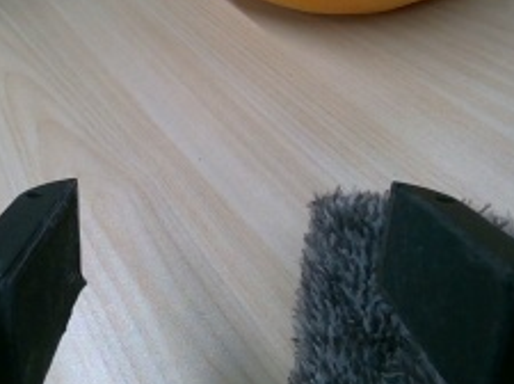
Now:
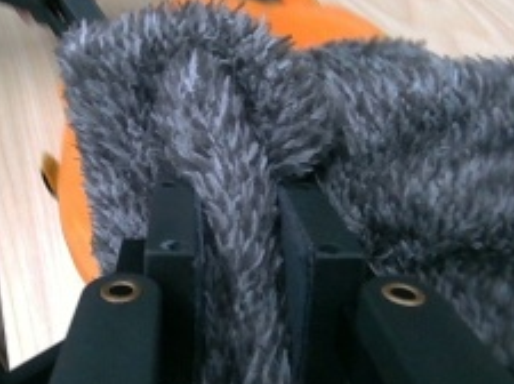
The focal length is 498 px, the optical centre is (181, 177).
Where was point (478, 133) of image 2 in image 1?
out of view
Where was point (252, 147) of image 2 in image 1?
out of view
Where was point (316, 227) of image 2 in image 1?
on the gripper
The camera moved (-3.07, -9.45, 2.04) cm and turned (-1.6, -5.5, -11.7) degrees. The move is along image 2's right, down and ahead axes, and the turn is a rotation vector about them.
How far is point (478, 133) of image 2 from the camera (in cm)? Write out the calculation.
In image 1: out of view, so can't triangulate
Depth ≈ 8.8 cm
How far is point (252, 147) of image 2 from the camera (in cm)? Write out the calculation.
In image 1: out of view, so can't triangulate
Depth ≈ 8.7 cm
